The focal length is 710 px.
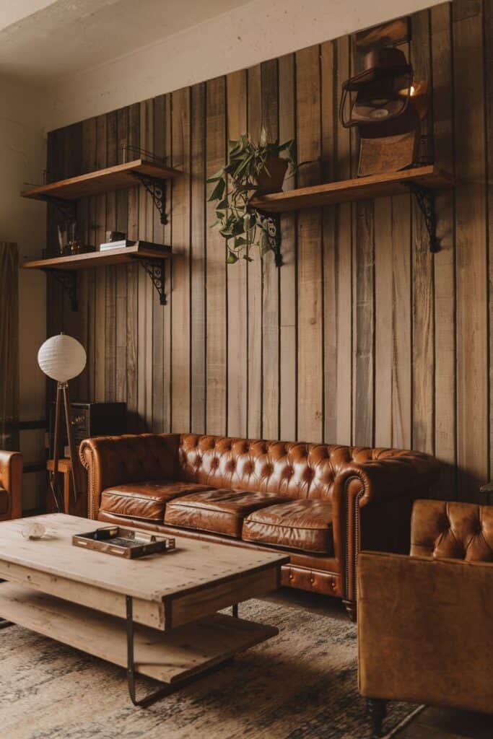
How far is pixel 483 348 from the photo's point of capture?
3.73m

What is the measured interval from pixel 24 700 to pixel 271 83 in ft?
12.5

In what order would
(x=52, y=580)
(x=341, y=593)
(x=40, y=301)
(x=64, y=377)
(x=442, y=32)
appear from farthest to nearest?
(x=40, y=301) → (x=64, y=377) → (x=442, y=32) → (x=341, y=593) → (x=52, y=580)

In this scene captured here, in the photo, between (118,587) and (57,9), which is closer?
(118,587)

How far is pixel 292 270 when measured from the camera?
4523 millimetres

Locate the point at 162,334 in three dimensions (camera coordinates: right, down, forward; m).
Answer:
(-0.62, -0.26, 5.25)

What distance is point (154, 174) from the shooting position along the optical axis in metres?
5.09

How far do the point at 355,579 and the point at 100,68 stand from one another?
14.7ft

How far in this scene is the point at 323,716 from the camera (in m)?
2.34

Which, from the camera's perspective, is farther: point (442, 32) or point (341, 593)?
point (442, 32)

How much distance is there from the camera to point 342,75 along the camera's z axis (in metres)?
4.27

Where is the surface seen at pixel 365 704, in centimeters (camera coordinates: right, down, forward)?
(40, 113, 240)

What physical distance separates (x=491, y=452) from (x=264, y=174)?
6.77ft

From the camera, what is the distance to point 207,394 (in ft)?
16.2

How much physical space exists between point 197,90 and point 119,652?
3.88 m

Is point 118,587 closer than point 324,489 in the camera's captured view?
Yes

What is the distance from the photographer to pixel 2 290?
5629 millimetres

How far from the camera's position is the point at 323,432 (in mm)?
4348

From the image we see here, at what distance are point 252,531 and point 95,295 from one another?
2822 mm

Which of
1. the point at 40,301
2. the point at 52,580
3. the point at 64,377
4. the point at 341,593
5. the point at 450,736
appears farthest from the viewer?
the point at 40,301

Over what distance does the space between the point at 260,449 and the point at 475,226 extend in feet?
5.92

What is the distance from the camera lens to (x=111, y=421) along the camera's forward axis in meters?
5.30

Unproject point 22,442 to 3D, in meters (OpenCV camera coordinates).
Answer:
(-1.83, 0.59, 5.81)
